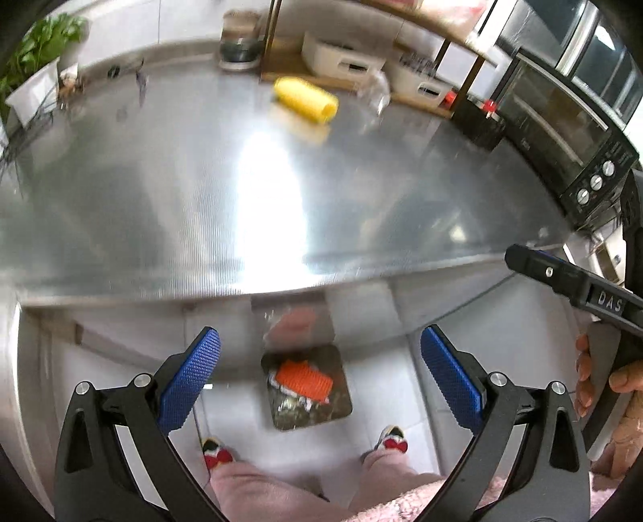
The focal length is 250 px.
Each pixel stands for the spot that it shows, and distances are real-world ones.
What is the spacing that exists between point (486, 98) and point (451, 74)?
0.207 meters

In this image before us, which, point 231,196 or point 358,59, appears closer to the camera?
point 231,196

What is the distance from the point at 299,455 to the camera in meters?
0.677

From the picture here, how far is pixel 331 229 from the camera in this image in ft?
0.638

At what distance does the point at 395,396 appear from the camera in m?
0.862

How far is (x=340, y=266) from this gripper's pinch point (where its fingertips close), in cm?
5.9

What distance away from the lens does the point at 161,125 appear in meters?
0.218

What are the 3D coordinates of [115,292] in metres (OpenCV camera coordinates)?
(-0.143, 0.023, 0.126)

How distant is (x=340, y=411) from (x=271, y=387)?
17.8 centimetres

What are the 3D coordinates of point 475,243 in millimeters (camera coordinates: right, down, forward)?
(171, -17, 237)

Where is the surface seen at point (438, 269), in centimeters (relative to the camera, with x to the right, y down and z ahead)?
(10.4, 0.9, 20.5)

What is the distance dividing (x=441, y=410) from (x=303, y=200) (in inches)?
38.95

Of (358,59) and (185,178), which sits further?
(358,59)

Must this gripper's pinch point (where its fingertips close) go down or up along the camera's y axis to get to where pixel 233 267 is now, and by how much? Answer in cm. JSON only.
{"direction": "up", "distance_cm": 2.9}

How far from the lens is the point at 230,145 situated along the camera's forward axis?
22.0 cm

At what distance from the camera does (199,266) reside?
0.153 m

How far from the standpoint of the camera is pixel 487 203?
293 millimetres

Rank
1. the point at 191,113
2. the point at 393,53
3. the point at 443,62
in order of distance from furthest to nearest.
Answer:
the point at 443,62
the point at 393,53
the point at 191,113

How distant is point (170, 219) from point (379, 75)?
36.3 cm

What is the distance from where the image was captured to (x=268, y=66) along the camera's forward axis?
359 millimetres

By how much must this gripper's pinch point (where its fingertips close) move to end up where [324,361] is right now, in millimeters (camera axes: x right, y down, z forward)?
(6, 226, 463)

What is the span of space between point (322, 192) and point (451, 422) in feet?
3.204

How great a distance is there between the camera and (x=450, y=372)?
0.253 ft

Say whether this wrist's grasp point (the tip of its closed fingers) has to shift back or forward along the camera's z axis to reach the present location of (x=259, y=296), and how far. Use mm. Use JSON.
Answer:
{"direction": "forward", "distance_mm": 27}

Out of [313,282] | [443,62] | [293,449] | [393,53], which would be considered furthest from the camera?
[293,449]

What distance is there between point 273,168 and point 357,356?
2.836ft

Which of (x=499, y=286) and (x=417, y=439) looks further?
(x=417, y=439)
